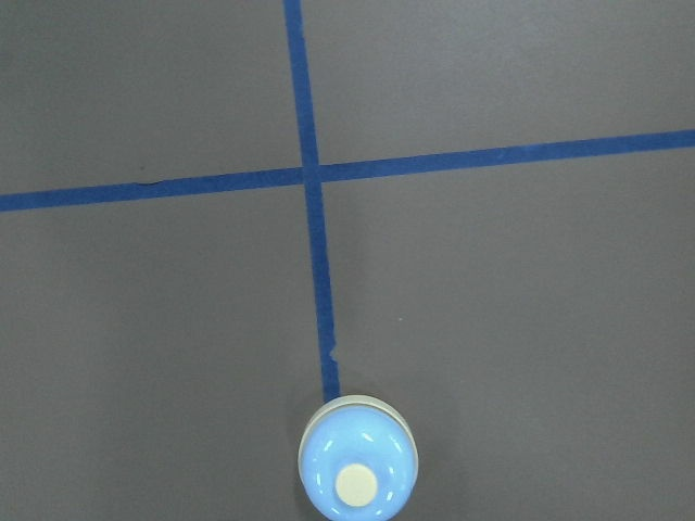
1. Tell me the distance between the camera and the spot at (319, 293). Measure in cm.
approx. 28.5 centimeters
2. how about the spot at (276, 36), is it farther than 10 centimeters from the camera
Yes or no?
yes
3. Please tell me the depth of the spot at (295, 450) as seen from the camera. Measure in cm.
approx. 28.2 centimeters
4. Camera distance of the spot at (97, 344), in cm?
approx. 28.8 centimeters
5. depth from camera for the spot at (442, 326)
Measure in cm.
approx. 28.2 centimeters
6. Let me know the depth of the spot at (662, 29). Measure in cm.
approx. 28.6 centimeters
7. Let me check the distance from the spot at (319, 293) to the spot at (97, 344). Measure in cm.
approx. 13.1 centimeters
